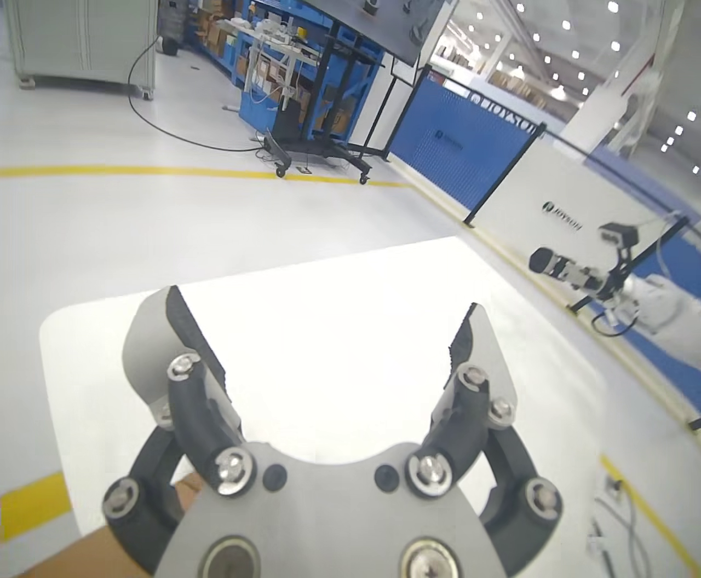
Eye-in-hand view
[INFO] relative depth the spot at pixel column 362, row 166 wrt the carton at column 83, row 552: 2.44 metres.
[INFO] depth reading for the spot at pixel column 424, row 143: 3.27 metres.
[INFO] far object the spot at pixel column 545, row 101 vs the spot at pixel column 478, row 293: The spot at pixel column 545, row 101.
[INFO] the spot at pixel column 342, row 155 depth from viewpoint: 2.54 metres.
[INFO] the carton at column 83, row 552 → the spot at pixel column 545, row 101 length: 6.24 metres.
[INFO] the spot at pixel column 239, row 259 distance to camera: 1.29 metres.
